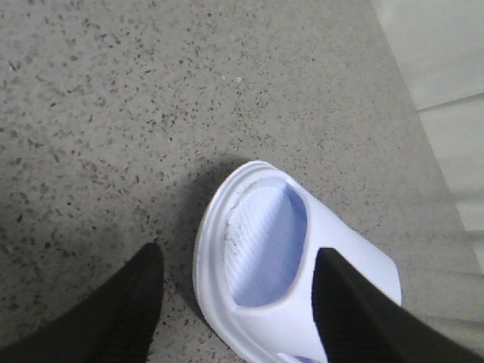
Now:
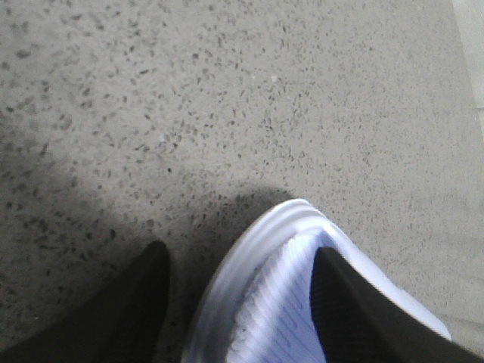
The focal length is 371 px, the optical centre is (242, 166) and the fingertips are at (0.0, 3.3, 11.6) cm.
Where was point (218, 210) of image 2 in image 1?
[207, 171]
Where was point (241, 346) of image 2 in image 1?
[235, 258]
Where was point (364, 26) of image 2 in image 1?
[305, 42]
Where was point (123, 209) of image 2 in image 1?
[143, 163]
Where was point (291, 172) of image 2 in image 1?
[260, 148]
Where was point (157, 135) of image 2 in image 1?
[160, 114]
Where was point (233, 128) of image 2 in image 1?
[212, 112]
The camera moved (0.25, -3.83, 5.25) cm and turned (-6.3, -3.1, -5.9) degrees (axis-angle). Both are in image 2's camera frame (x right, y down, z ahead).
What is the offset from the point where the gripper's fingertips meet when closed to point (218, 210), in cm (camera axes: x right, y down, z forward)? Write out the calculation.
Match in image 1: (207, 171)
Lens distortion: small
Corrected for the turn = (207, 171) rotated by (6.3, 3.1, 5.9) degrees = (229, 128)
Shift in y = 128 - 210 = -82 px
Pixels from centre = 128 - 166 = -38 px
Depth = (focal length * move down - pixels from centre * move ahead) / shift = (371 * (-3.83) - (-38) * 5.25) / (-82) = (-1420.93 - (-199.5)) / (-82) = -1221.43 / (-82) = 14.9 cm
Right of the camera = (x - centre x) * depth / focal length = (218 - 242) * 14.9 / 371 = -1.0 cm
Down from the camera = (y - centre y) * depth / focal length = (210 - 166) * 14.9 / 371 = 1.8 cm
From the fingertips = (right, down, depth) - fingertips = (-1.0, 1.8, 14.9) - (0.0, 3.3, 11.6) = (-1.0, -1.5, 3.3) cm
Between the fingers? no
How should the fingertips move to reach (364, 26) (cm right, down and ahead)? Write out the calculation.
Match in image 1: (305, 42)
Lens distortion: small
Corrected for the turn = (305, 42) rotated by (6.3, 3.1, 5.9) degrees = (344, 2)
Shift in y = 2 - 26 = -24 px
Pixels from centre = 2 - 166 = -164 px
Depth = (focal length * move down - pixels from centre * move ahead) / shift = (371 * (-3.83) - (-164) * 5.25) / (-24) = (-1420.93 - (-861)) / (-24) = -559.93 / (-24) = 23.3 cm
Right of the camera ≈ 7.5 cm
Down from the camera ≈ -8.7 cm
From the fingertips = (right, down, depth) - fingertips = (7.5, -8.7, 23.3) - (0.0, 3.3, 11.6) = (7.5, -12.0, 11.7) cm
Between the fingers? no
